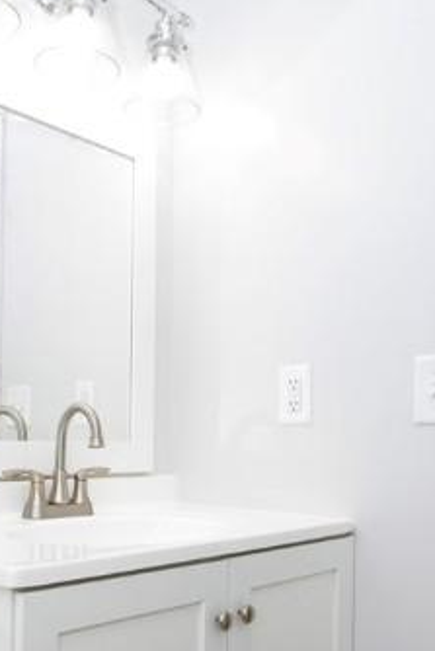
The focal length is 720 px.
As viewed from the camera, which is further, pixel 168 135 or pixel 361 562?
pixel 168 135

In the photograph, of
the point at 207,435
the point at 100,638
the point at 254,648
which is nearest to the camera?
the point at 100,638

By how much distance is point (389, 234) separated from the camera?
147cm

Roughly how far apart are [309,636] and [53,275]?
899 mm

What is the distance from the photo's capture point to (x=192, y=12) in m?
1.89

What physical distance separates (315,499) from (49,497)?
1.80ft

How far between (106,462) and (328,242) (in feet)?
2.22

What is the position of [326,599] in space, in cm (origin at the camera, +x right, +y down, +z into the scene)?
(20, 52, 133)

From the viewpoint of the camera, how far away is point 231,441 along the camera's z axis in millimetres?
1641

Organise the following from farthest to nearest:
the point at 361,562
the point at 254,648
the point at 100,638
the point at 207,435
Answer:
1. the point at 207,435
2. the point at 361,562
3. the point at 254,648
4. the point at 100,638

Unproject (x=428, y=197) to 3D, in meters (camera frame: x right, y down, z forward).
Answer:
(0.38, -0.23, 1.43)

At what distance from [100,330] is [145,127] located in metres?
0.51

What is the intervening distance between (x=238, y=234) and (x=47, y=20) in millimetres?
602

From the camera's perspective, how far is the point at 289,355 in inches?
61.8

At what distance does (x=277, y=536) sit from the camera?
47.7 inches

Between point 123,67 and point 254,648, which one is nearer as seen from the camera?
point 254,648

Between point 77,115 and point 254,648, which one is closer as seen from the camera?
point 254,648

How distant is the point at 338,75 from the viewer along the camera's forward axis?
159 cm

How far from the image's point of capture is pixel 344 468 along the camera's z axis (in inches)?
57.4

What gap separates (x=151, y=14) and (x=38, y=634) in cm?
154

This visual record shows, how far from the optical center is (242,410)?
1632 mm

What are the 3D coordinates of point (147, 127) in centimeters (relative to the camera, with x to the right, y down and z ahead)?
(-18, -47, 180)

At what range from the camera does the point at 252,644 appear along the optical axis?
1137mm
